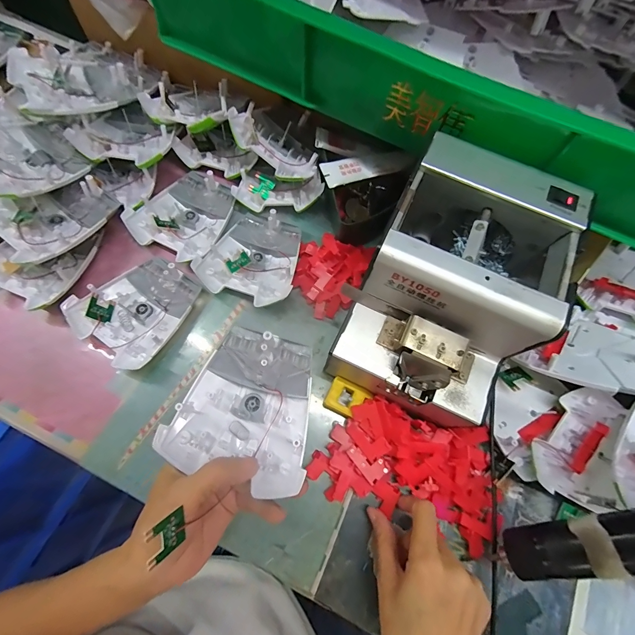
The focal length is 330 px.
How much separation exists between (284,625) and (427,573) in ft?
0.648

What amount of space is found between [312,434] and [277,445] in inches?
3.06

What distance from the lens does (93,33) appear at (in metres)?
0.426

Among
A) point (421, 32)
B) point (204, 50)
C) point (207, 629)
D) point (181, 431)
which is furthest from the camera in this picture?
point (204, 50)

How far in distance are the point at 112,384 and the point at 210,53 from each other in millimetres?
351

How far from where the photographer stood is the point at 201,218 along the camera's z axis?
1.212 feet

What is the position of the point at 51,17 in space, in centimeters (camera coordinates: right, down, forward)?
(-43.6, -49.2, 53.4)

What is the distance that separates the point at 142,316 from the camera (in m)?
0.325

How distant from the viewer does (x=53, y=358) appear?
0.320 metres

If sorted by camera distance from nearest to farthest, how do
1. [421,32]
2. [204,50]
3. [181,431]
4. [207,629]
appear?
[181,431], [421,32], [207,629], [204,50]

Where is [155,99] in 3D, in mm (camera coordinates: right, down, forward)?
(-179, -242, 362)

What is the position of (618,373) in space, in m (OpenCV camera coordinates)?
(0.248, 0.046, 0.269)

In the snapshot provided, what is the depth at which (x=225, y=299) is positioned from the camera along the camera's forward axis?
0.346m

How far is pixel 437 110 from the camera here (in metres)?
0.255

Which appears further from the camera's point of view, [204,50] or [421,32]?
[204,50]

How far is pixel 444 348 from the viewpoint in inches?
9.04

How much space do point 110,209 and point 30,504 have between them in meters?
0.424

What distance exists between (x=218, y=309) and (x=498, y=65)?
0.329 m

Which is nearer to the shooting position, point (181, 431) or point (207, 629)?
point (181, 431)

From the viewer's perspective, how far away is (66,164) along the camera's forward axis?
1.126 feet

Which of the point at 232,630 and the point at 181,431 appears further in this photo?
the point at 232,630

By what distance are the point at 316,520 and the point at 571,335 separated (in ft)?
0.958

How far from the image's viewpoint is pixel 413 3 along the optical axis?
0.869 feet
